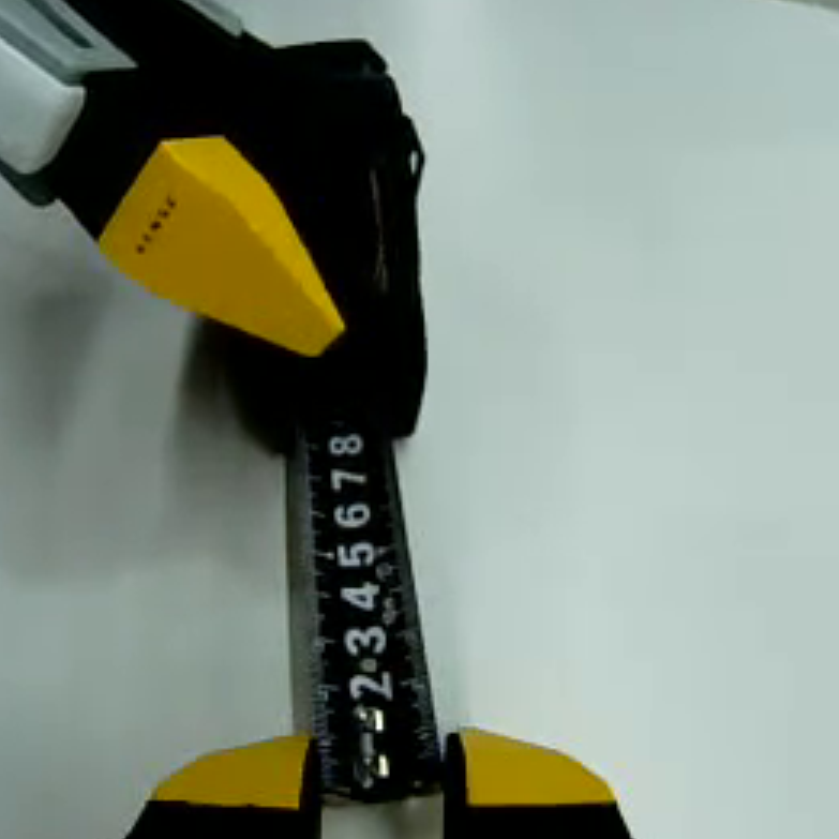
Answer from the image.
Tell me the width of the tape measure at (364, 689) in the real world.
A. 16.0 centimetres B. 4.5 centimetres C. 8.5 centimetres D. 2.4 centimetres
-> D
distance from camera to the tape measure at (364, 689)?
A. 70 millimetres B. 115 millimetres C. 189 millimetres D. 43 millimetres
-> B
